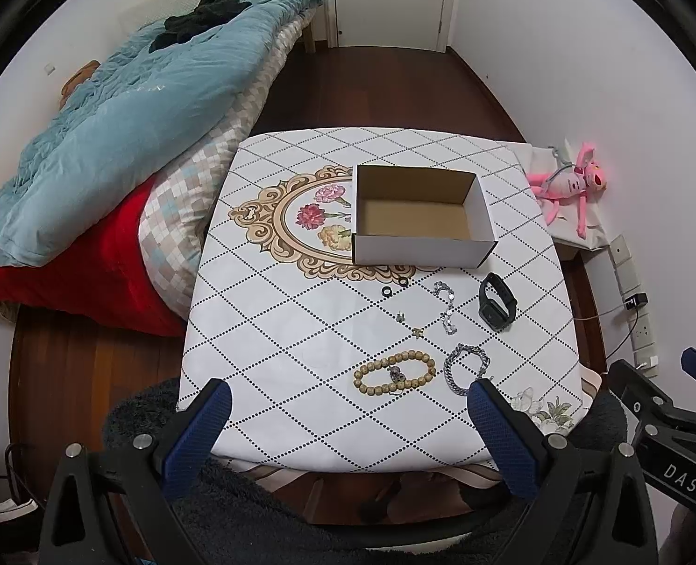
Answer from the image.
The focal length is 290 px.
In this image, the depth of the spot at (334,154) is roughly 19.0 in.
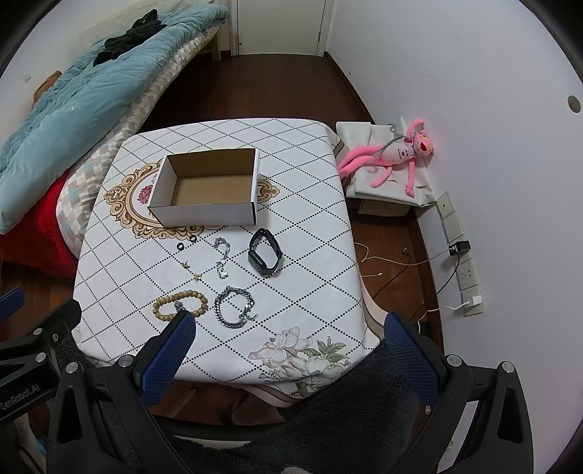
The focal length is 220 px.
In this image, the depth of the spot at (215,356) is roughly 11.9 in.
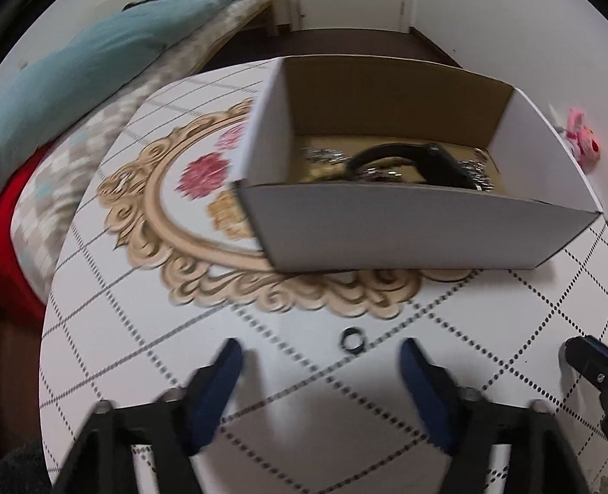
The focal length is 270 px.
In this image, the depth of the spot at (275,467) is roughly 3.8 in.
